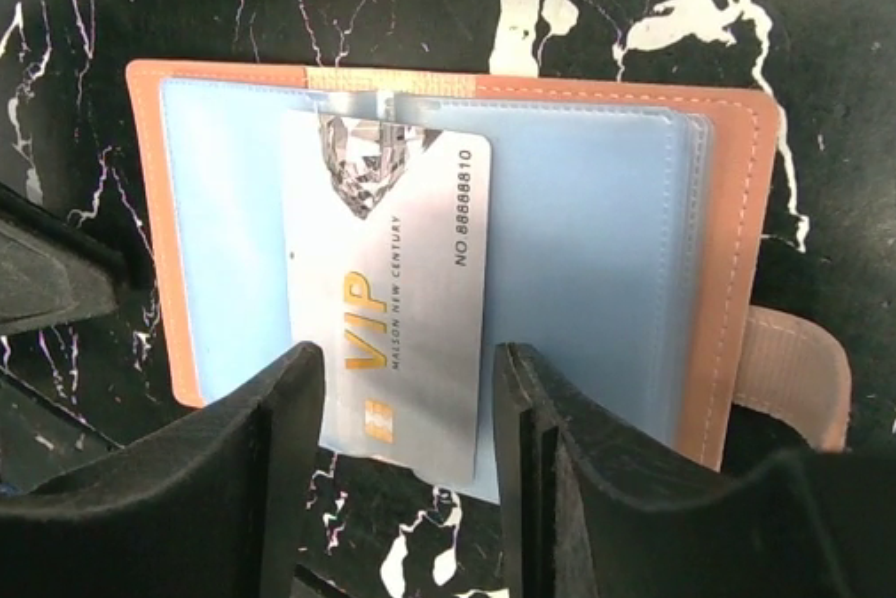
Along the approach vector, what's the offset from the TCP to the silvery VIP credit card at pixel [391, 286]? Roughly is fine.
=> 2 centimeters more.
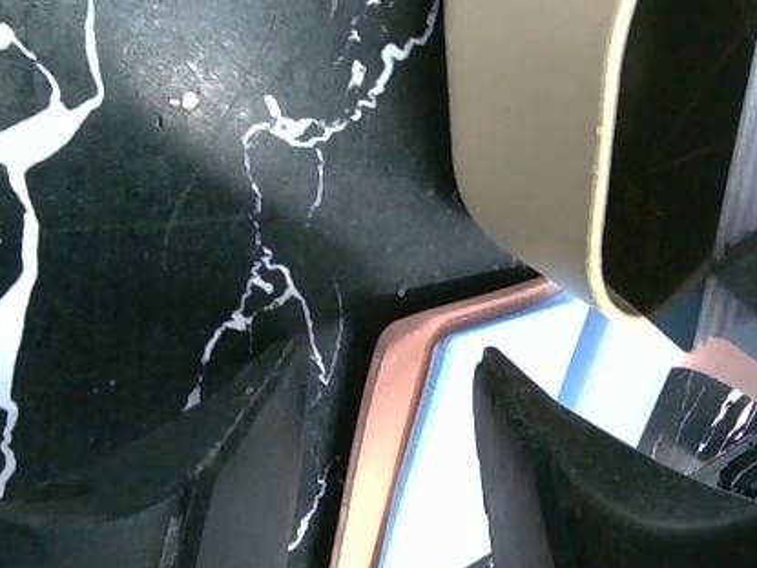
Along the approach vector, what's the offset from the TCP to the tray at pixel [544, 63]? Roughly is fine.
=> 1 centimeter more.
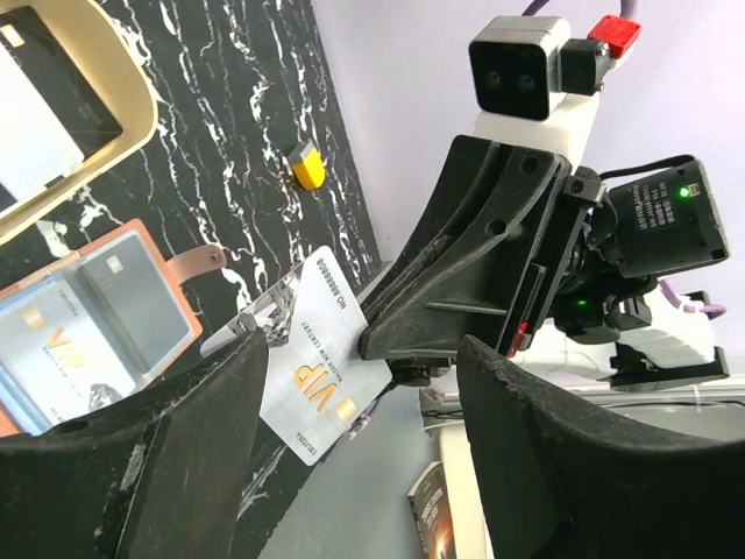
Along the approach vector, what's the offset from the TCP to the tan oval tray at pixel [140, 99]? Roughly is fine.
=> 22 centimeters more.
